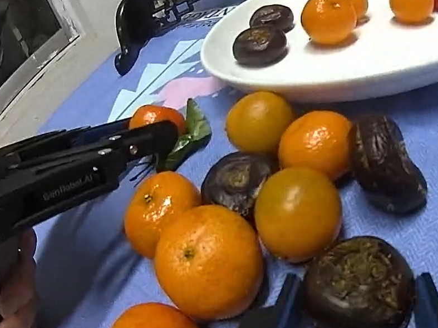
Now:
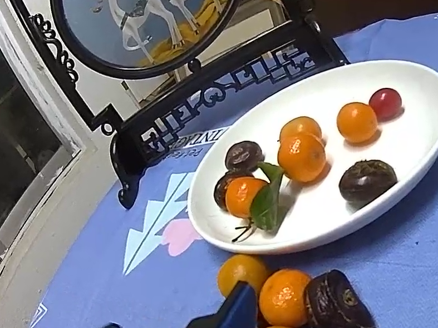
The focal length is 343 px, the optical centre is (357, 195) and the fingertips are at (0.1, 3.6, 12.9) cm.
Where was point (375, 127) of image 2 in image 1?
[429, 12]
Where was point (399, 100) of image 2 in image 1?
out of view
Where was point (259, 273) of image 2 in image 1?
[283, 114]
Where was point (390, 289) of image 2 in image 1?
out of view
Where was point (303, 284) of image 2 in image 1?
[346, 126]
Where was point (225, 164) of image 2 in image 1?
[250, 22]
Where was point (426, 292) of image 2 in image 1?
out of view
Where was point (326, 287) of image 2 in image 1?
[386, 123]
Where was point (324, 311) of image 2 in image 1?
[380, 151]
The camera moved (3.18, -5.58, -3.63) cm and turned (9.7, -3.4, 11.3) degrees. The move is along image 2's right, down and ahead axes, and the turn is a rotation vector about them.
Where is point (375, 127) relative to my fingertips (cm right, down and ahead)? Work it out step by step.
Match in image 1: (429, 12)
Lens distortion: too large to triangulate
Estimated depth ≈ 29.2 cm
Right of the camera = (x − centre x) × depth ÷ focal length = (375 − 357) × 29.2 ÷ 343 = 1.5 cm
Down from the camera = (y − centre y) × depth ÷ focal length = (127 − 195) × 29.2 ÷ 343 = -5.8 cm
Offset = (right, down, depth) − fingertips = (1.5, -5.8, 29.2) − (0.1, 3.6, 12.9) = (1.4, -9.4, 16.3) cm
Between the fingers? no
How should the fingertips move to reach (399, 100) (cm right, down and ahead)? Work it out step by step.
Match in image 1: out of view, so can't triangulate
Estimated depth ≈ 30.3 cm
Right of the camera ≈ 3.9 cm
Down from the camera ≈ -8.7 cm
Offset = (right, down, depth) − fingertips = (3.9, -8.7, 30.3) − (0.1, 3.6, 12.9) = (3.8, -12.3, 17.4) cm
Between the fingers? no
